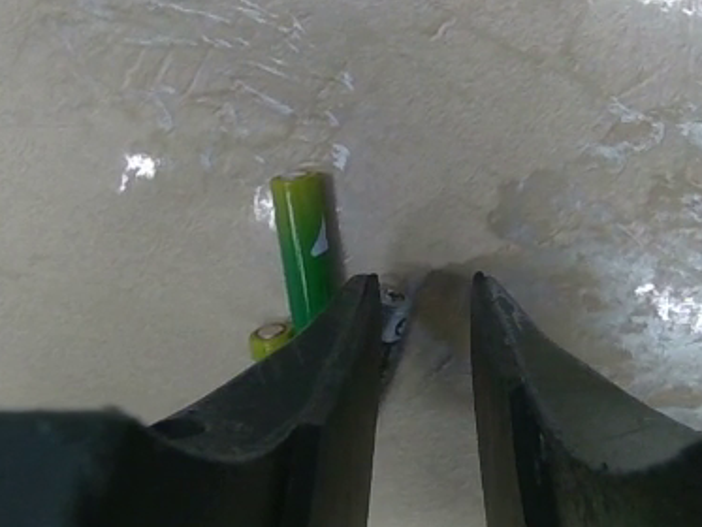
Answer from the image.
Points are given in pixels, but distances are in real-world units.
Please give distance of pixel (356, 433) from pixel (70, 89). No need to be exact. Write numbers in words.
four inches

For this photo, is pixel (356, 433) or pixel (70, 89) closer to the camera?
pixel (356, 433)

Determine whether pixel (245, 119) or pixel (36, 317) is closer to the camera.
pixel (245, 119)

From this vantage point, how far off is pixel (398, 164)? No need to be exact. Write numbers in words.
six inches

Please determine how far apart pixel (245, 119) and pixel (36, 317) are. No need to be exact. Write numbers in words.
three inches

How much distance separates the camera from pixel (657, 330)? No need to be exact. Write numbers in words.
six inches

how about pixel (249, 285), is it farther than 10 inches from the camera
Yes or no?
no

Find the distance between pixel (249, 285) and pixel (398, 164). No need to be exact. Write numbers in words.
two inches

